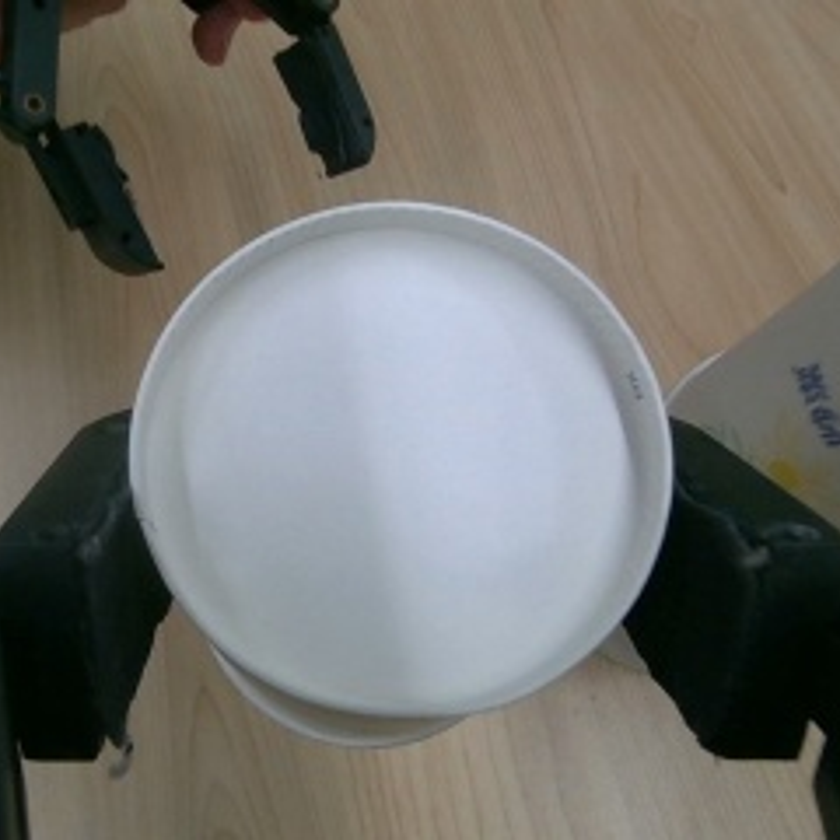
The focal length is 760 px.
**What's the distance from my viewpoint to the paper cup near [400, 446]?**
7.5 centimetres

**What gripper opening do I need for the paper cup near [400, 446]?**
5.0 centimetres

